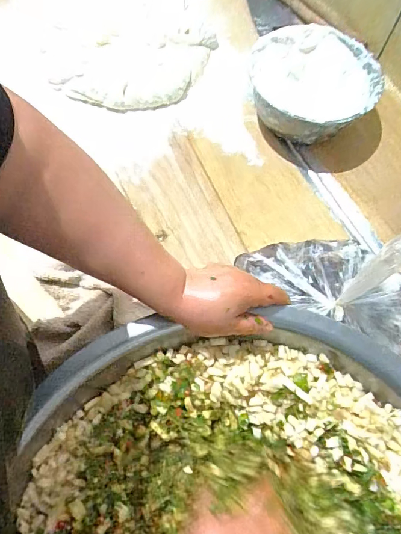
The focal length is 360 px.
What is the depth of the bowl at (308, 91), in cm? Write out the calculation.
Opposite edges: (250, 82), (384, 82)
Physical size ≈ 22.6 cm
Size in pixels = 384 - 250 = 134 px
Depth = focal length * physical size / size in pixels = 360 * 22.6 / 134 = 60.7 cm
